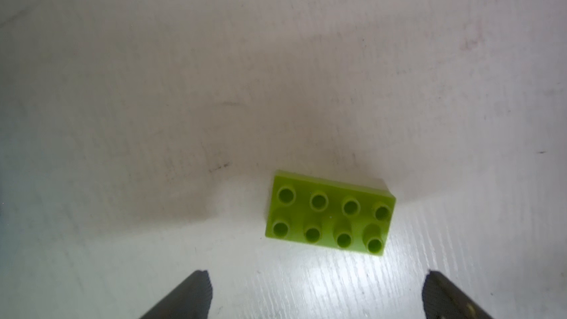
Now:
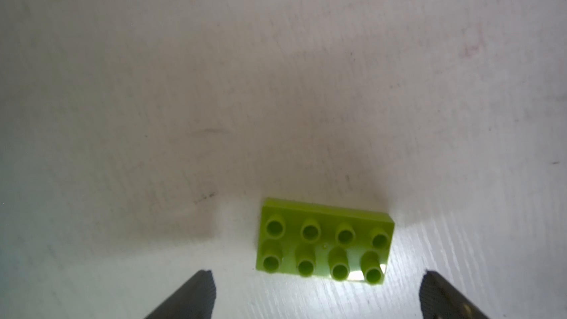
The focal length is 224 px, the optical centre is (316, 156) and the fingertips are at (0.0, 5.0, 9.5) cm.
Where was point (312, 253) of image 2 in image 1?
[319, 222]
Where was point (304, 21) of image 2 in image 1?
[321, 7]
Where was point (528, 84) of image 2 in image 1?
[520, 79]
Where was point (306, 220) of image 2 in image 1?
[315, 190]
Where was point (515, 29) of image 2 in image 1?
[511, 28]
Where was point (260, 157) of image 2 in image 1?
[274, 131]
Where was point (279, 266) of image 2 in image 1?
[287, 233]
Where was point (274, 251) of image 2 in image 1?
[284, 218]
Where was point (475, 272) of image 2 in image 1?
[467, 251]
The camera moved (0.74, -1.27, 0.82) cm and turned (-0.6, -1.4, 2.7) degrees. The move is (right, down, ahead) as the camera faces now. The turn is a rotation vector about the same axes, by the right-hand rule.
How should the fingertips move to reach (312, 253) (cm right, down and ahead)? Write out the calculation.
Same point in image 1: (319, 222)
Lens distortion: small
Without the rotation = (319, 222) rotated by (0.6, 1.4, -2.7) degrees = (328, 219)
Parallax in y = 219 - 253 = -34 px
Pixels from centre = 219 - 156 = 63 px
Depth = (focal length * move down - pixels from centre * move ahead) / parallax = (224 * (-1.27) - 63 * 0.82) / (-34) = (-284.48 - 51.66) / (-34) = -336.14 / (-34) = 9.9 cm
Right of the camera: about -0.2 cm
Down from the camera: about 4.0 cm
Offset = (right, down, depth) - fingertips = (-0.2, 4.0, 9.9) - (0.0, 5.0, 9.5) = (-0.2, -1.0, 0.4) cm
Would closing now pinch that exact spot? maybe
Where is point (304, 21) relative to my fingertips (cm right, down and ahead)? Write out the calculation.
Same point in image 1: (321, 7)
Lens distortion: small, but non-square pixels can throw off triangulation
Depth by eye: about 9.8 cm
Right of the camera: about -0.6 cm
Down from the camera: about -5.6 cm
Offset = (right, down, depth) - fingertips = (-0.6, -5.6, 9.8) - (0.0, 5.0, 9.5) = (-0.6, -10.6, 0.3) cm
Would closing now pinch that exact spot? no
